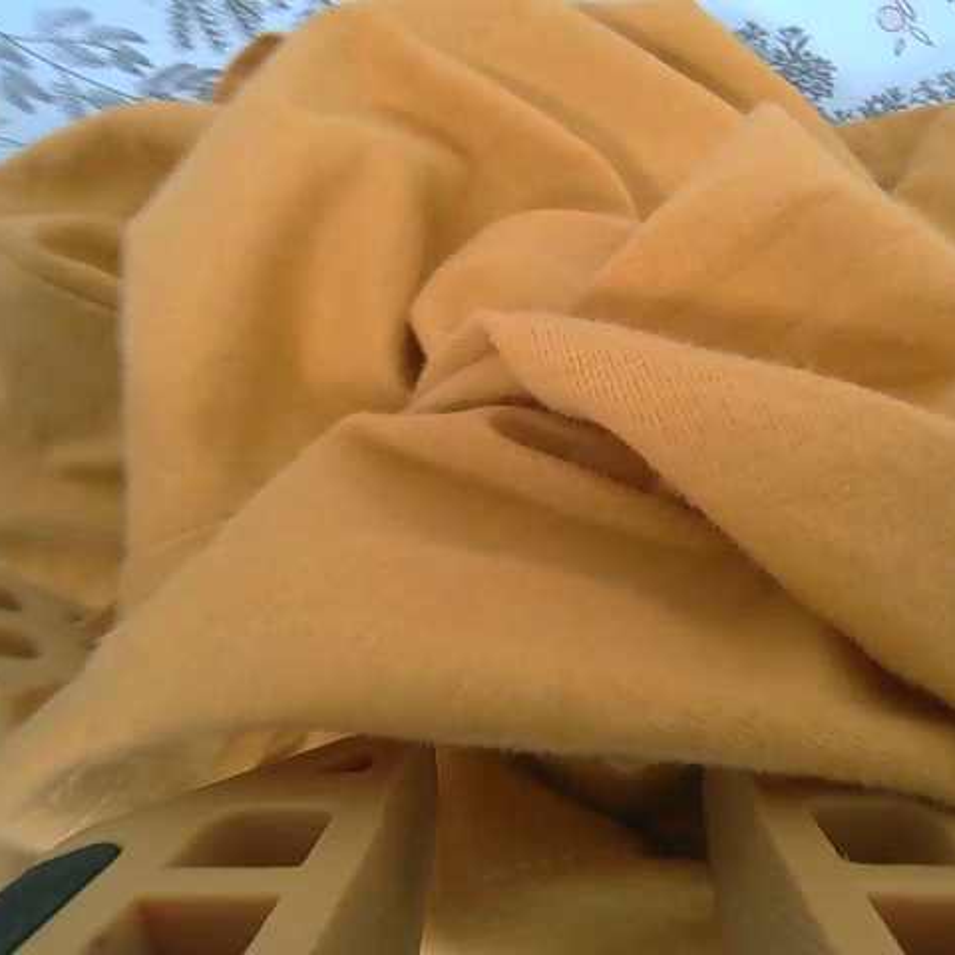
the fabric at pixel (902,333) horizontal side vs hand: right
tool tip to the fabric at pixel (902,333) along axis (cm): 1
